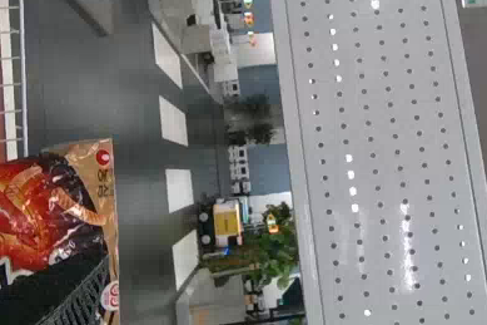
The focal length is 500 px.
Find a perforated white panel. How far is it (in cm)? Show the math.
Pixel: (387, 126)
Opposite edges: (287, 136), (473, 113)
Span in pixels = sqrt((473 - 287)^2 + (136 - 113)^2) = 187 px
Actual span ≈ 18.8 cm
Distance from the camera = focal length * actual span / span in pixels = 500 * 18.8 / 187 = 50.3 cm
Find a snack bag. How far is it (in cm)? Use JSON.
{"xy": [0, 213], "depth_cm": 38.0}
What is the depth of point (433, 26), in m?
0.508
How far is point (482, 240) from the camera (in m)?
0.477
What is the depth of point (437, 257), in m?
0.470
